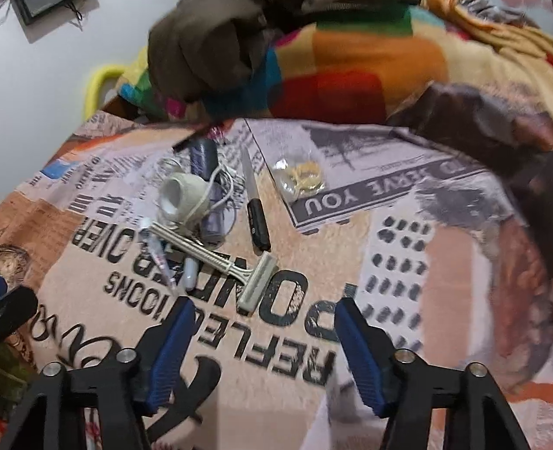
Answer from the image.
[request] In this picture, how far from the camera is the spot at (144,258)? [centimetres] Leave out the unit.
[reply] 22.2
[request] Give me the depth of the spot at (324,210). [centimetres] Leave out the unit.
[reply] 21.3
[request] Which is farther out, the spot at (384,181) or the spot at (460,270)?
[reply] spot at (384,181)
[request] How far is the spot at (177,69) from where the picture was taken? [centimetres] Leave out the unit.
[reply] 30.7
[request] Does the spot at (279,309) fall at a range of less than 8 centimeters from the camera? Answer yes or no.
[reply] No
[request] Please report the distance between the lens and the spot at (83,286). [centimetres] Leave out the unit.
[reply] 21.8
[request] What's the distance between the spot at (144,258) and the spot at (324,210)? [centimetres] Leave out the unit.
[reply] 16.4
